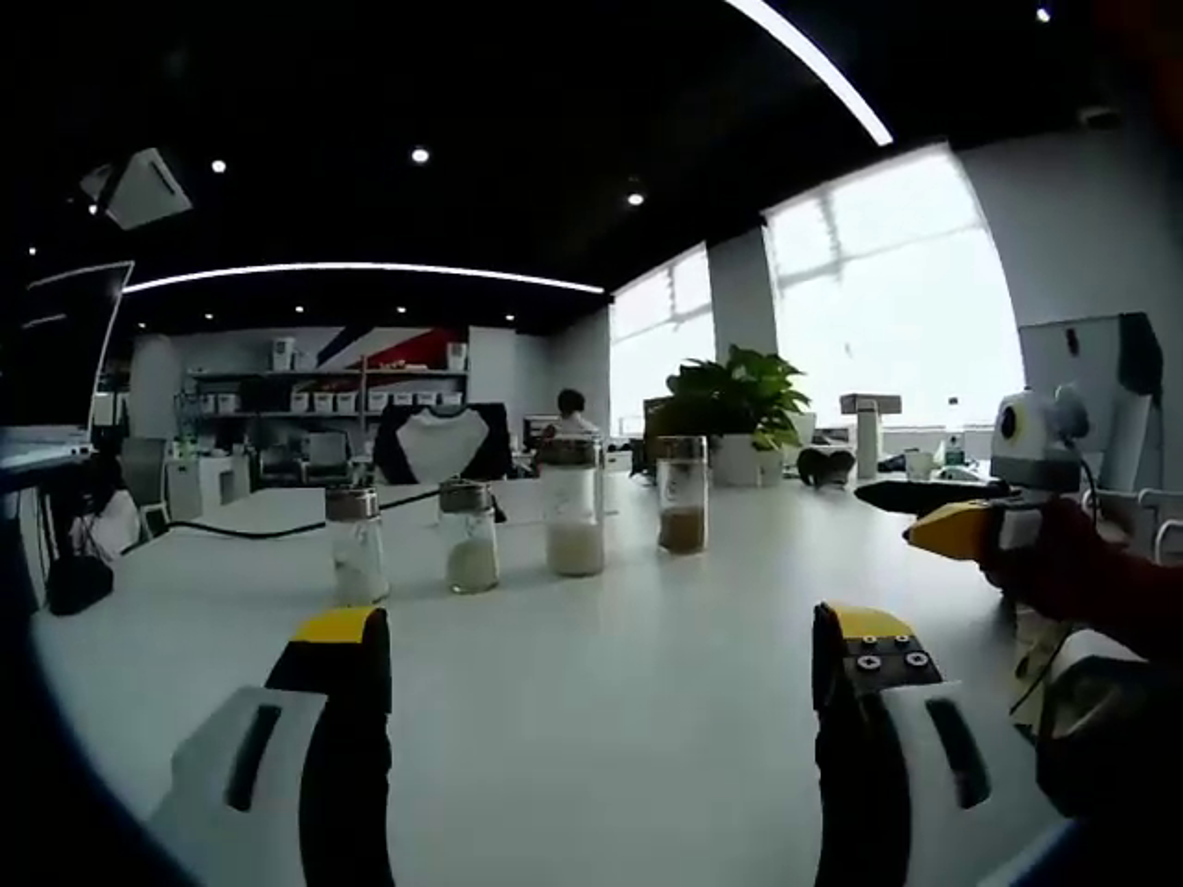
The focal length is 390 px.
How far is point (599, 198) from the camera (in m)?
2.842
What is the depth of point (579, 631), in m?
0.225
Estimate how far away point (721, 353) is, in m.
3.000
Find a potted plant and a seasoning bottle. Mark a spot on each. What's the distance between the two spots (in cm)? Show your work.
Potted plant: at (742, 401), depth ~ 90.7 cm
Seasoning bottle: at (679, 453), depth ~ 38.8 cm
Offset in the image plane ~ 28.3 cm
Depth offset = 90.7 - 38.8 = 51.9 cm
Distance = sqrt(offset in the image plane**2 + depth offset**2) = sqrt(28.3**2 + 51.9**2) = 59.1 cm
